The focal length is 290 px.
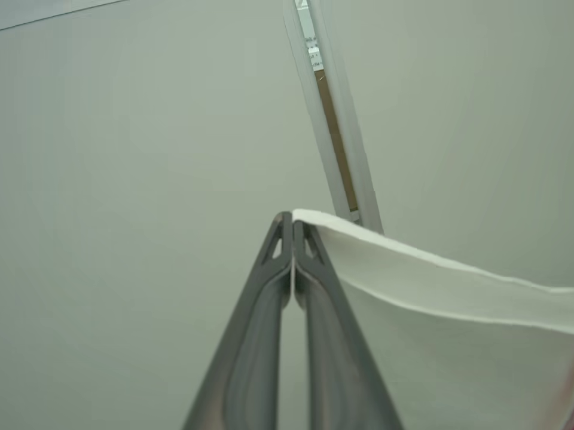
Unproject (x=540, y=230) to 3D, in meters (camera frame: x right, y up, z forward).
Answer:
(0.578, -0.035, 0.659)

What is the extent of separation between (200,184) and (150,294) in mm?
228

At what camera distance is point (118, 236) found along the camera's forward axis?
52.4cm

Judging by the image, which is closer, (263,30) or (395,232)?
(263,30)

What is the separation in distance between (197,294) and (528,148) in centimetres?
76.9

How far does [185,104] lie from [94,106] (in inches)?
6.17

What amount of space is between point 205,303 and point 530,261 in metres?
0.72

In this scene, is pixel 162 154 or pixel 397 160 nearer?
pixel 162 154

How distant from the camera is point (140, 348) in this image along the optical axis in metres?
0.56

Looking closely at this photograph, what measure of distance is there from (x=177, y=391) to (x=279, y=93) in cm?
61.4

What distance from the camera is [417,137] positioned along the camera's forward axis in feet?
1.93

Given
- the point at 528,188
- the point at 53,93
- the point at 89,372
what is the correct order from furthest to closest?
1. the point at 528,188
2. the point at 89,372
3. the point at 53,93

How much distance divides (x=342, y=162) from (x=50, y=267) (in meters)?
0.58

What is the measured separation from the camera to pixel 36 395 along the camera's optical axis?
1.747 feet

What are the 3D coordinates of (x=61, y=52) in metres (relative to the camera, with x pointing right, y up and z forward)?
(-0.388, 0.280, 0.471)

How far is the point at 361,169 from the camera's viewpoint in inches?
22.77

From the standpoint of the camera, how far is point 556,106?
633 mm

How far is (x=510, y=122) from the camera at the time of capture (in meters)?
0.62

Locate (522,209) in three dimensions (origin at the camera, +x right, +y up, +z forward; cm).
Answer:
(52.5, 1.2, 64.5)

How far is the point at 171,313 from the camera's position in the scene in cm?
55.7

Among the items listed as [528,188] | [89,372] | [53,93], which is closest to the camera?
[53,93]

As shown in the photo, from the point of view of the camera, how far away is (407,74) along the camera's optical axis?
0.57 meters

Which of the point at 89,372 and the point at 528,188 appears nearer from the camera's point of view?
the point at 89,372
